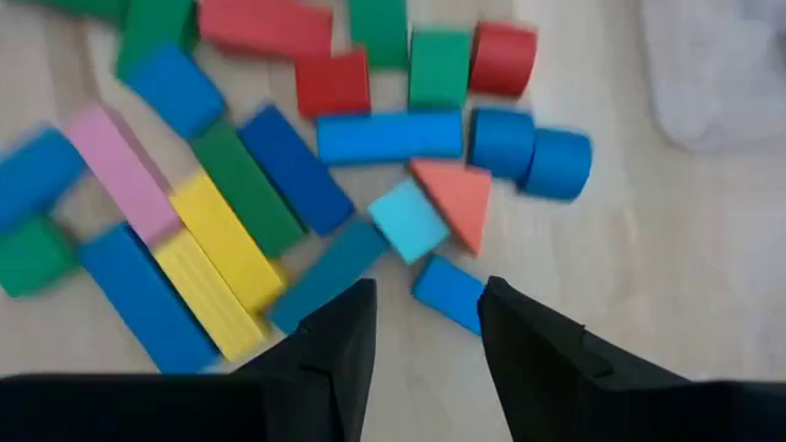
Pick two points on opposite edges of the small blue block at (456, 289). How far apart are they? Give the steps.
Physical span ≈ 2.6 cm
Edge pixels: (442, 314), (467, 272)
Apparent span = √((467 − 442)² + (314 − 272)²) = 49 px
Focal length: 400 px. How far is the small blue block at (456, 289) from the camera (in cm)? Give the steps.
Distance = focal length × physical span ÷ apparent span = 400 × 2.6 ÷ 49 = 21.2 cm
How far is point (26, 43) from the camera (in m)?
0.218
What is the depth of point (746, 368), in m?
0.225
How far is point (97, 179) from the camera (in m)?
0.221
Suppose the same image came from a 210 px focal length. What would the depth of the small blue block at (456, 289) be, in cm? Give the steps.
Distance = focal length × physical span ÷ apparent span = 210 × 2.6 ÷ 49 = 11.1 cm
